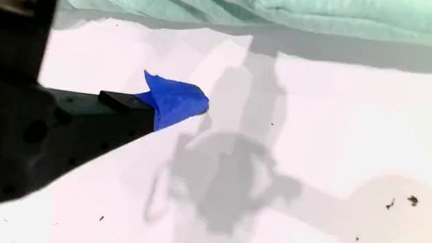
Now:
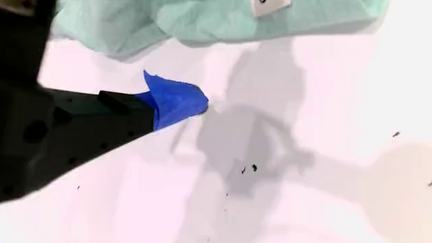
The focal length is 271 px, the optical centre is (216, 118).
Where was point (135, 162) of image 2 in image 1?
[175, 213]
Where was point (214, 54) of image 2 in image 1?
[325, 71]
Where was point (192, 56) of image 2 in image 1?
[286, 73]
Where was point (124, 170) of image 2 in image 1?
[155, 223]
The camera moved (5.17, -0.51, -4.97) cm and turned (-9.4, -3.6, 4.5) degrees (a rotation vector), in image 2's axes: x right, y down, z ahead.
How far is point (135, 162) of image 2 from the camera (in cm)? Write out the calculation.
Same point in image 1: (175, 213)
Lens distortion: small
Corrected for the turn = (175, 213) rotated by (9.4, 3.6, -4.5) degrees = (199, 167)
Shift in x = 199 - 135 = 64 px
Pixels from centre = 199 - 216 = -17 px
Depth = (focal length * move right - pixels from centre * move ahead) / shift = (271 * 5.17 - (-17) * (-4.97)) / 64 = (1401.07 - 84.49) / 64 = 1316.58 / 64 = 20.6 cm
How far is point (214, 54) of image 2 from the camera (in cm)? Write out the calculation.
Same point in image 1: (325, 71)
Lens distortion: small
Corrected for the turn = (325, 71) rotated by (9.4, 3.6, -4.5) degrees = (345, 11)
Shift in x = 345 - 214 = 131 px
Pixels from centre = 345 - 216 = 129 px
Depth = (focal length * move right - pixels from centre * move ahead) / shift = (271 * 5.17 - 129 * (-4.97)) / 131 = (1401.07 - (-641.13)) / 131 = 2042.2 / 131 = 15.6 cm
